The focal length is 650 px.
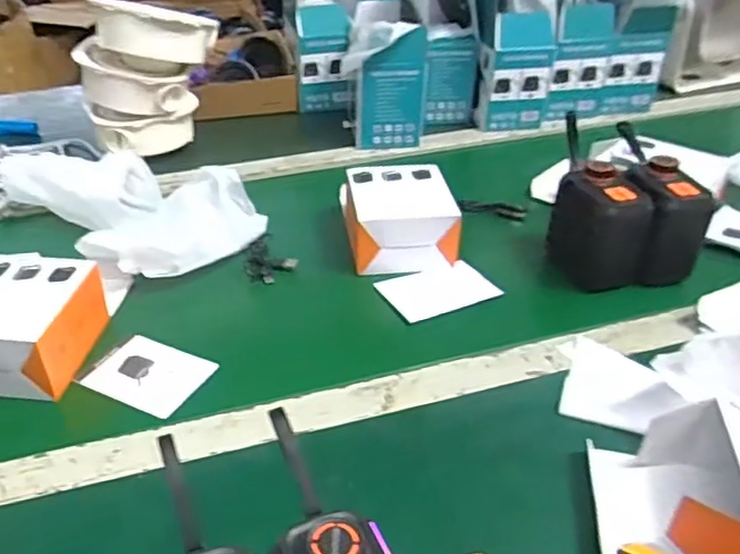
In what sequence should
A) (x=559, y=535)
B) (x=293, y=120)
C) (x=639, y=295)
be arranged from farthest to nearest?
(x=293, y=120)
(x=639, y=295)
(x=559, y=535)

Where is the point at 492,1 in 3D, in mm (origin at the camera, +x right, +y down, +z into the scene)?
(154, -352, 875)

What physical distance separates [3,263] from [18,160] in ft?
0.800

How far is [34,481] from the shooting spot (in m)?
0.418

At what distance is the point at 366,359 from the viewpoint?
2.363 feet

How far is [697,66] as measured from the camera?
119.5 centimetres

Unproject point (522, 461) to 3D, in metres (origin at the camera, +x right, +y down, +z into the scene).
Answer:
(0.105, 0.129, 0.459)

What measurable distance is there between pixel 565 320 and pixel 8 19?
185.5cm

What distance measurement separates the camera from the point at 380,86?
0.858m

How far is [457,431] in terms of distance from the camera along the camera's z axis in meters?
0.482

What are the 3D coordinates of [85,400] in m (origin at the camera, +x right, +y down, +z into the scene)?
(-0.239, 0.104, 0.524)

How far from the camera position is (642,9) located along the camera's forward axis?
0.947 metres

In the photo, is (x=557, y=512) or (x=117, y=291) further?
(x=117, y=291)

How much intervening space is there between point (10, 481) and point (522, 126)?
0.799 m

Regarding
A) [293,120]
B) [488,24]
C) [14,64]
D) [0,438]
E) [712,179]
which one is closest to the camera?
[0,438]

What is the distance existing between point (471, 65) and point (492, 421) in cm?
61.2

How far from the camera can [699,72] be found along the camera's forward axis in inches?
47.16

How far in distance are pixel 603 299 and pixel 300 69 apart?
565mm

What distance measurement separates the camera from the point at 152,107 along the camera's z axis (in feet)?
2.598

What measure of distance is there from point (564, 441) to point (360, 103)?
0.554 metres

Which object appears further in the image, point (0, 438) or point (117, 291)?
point (117, 291)

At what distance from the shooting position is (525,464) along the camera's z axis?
455 millimetres

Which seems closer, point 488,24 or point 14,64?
point 488,24
